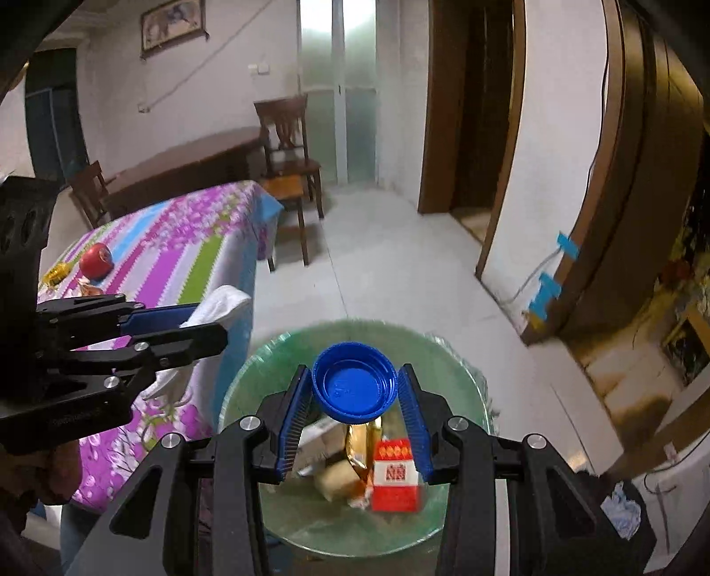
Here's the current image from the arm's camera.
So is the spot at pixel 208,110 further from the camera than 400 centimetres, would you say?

No

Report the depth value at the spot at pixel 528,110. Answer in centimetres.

Around 73.5 centimetres

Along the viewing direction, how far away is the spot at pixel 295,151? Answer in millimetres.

Around 1918 millimetres

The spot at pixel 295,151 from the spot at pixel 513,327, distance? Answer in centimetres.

Around 198.1 centimetres

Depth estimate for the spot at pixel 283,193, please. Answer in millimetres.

Around 1268 millimetres

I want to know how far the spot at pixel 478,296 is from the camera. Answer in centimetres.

Around 138.1 centimetres

